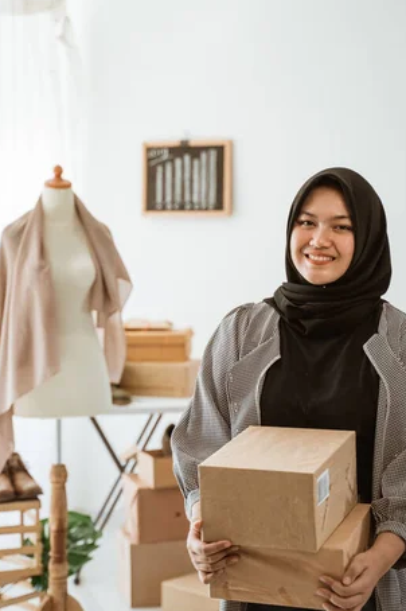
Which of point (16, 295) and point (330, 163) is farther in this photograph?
point (330, 163)

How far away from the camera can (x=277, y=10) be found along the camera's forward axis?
4512 millimetres

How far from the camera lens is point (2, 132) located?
445cm

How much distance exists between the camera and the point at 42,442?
4789 mm

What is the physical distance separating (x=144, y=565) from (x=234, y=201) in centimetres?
187

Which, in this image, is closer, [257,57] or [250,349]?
[250,349]

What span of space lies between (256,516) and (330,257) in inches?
18.8

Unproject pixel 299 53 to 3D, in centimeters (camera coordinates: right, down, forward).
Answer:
(45, -118, 448)

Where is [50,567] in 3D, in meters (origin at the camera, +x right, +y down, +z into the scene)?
(-0.48, 0.83, 2.98)

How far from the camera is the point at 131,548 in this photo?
3.59 metres

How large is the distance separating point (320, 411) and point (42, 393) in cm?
150

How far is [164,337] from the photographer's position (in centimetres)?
392

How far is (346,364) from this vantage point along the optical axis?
62.9 inches

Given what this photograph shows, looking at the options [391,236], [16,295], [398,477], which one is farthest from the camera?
[391,236]

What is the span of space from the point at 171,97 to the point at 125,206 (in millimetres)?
588

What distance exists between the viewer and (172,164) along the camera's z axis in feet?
15.5

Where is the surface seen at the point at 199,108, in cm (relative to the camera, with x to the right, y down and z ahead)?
(-2, -96, 469)

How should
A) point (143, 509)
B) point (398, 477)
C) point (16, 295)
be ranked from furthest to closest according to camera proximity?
1. point (143, 509)
2. point (16, 295)
3. point (398, 477)

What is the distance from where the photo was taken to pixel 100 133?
16.0 ft

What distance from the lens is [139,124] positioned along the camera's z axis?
4.81 m

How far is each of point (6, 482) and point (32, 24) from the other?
2.36m

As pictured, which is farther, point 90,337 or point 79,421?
point 79,421

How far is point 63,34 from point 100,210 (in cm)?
87
